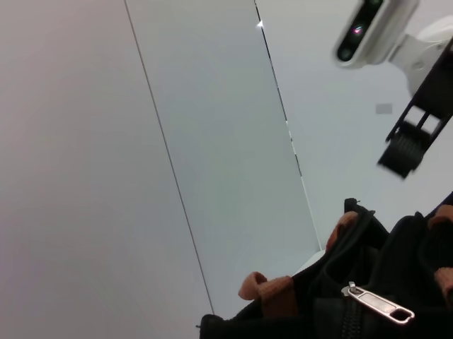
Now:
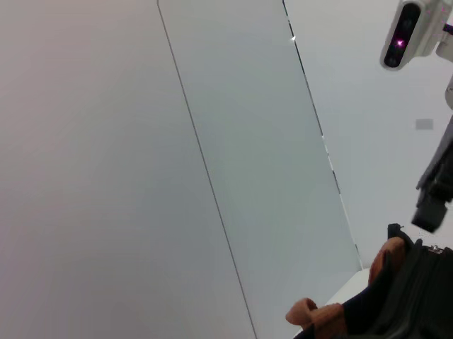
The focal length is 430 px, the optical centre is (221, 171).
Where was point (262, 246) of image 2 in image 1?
[223, 230]
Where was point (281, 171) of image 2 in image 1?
[244, 155]
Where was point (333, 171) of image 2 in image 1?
[295, 155]
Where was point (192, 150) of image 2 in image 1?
[153, 131]
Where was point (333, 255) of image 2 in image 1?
[293, 238]
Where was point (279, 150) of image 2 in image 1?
[242, 133]
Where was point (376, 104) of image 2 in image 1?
[338, 91]
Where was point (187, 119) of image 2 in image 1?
[148, 99]
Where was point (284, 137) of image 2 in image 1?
[248, 121]
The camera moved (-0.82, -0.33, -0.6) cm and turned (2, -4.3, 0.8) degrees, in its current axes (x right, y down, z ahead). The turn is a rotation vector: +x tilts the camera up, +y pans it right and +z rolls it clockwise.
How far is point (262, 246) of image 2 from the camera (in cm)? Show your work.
In image 1: (223, 230)
Lens distortion: small
Without the rotation = (223, 230) rotated by (-2, 4.3, -0.8) degrees = (256, 245)
Shift in x = 256 - 262 = -6 px, too small to triangulate
Estimated depth ≈ 67.7 cm
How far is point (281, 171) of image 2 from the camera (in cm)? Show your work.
In image 1: (244, 155)
Lens distortion: small
Without the rotation = (244, 155) rotated by (-2, 4.3, -0.8) degrees = (276, 169)
Shift in x = 276 - 281 = -5 px, too small to triangulate
Estimated depth ≈ 77.6 cm
